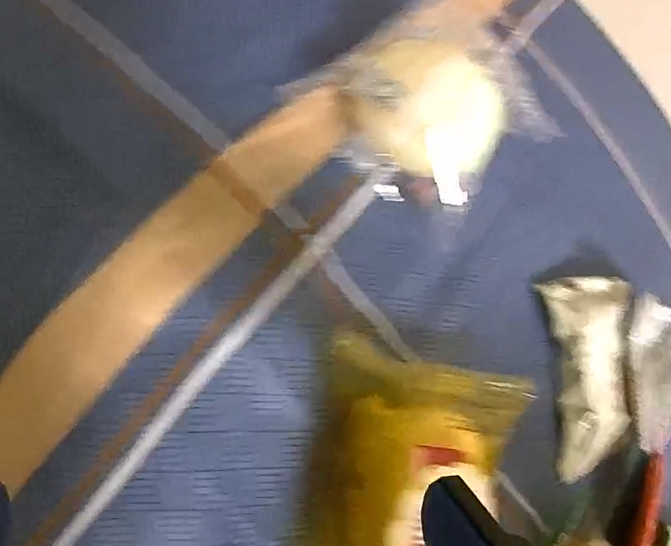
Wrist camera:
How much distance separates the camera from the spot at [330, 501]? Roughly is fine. 6 in
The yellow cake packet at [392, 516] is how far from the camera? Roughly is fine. 6 in
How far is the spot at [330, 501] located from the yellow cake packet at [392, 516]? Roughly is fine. 1 in
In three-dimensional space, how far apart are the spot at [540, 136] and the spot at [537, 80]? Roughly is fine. 2 in
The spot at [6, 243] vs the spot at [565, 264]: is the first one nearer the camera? yes
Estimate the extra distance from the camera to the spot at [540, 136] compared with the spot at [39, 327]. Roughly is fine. 5 in
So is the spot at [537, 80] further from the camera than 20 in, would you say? no
